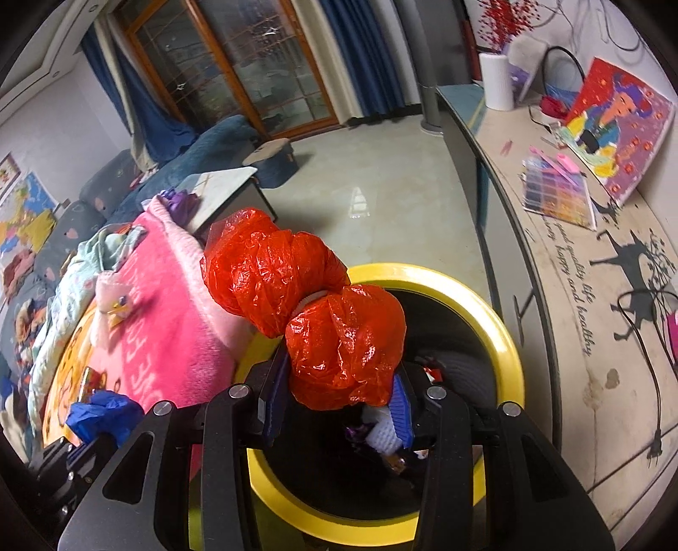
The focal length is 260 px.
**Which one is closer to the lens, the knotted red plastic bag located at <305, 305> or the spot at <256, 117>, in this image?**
the knotted red plastic bag located at <305, 305>

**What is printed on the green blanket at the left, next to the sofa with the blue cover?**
The large blanket is pink, with pale lettering.

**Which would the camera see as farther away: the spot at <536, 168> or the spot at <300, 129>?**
the spot at <300, 129>

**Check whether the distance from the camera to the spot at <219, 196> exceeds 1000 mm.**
no

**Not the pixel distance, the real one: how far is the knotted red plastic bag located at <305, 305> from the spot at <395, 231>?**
978 mm

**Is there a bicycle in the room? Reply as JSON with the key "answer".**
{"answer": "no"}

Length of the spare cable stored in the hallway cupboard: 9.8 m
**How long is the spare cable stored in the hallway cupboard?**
9.8 m

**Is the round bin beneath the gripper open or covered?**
The bin is open at the top.

